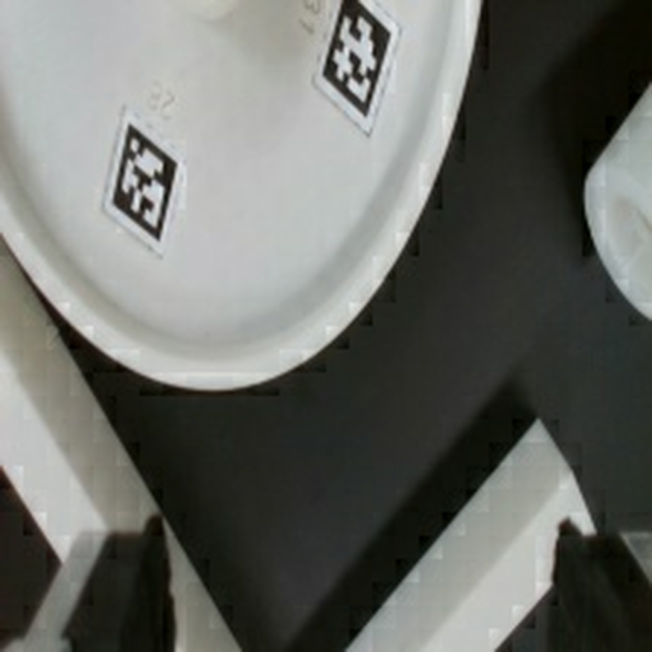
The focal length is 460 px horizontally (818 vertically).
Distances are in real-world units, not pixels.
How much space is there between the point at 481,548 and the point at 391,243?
0.08 meters

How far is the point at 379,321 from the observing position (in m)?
0.20

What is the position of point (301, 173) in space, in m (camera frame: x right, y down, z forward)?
(-0.012, -0.033, 0.184)

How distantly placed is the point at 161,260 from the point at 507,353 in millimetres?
150

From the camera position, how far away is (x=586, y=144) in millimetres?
190

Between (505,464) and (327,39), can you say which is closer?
(327,39)

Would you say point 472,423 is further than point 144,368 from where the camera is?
Yes

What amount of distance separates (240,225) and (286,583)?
100 mm

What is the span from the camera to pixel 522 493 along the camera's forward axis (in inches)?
7.68

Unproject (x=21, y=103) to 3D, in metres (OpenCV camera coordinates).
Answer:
(-0.119, -0.047, 0.177)

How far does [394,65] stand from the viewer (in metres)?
0.18

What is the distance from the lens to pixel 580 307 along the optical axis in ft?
0.66

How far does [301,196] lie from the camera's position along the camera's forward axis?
0.18 meters

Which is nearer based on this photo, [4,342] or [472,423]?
[4,342]

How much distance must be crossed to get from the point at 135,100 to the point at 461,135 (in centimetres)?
12.9

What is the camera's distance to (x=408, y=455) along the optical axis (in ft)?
0.69

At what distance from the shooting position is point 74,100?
0.18 metres

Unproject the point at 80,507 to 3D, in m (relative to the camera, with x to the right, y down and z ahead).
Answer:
(-0.100, 0.042, 0.184)

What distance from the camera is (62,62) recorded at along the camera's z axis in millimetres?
174

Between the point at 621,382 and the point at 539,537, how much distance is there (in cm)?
6.0

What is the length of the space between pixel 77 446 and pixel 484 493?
0.17m
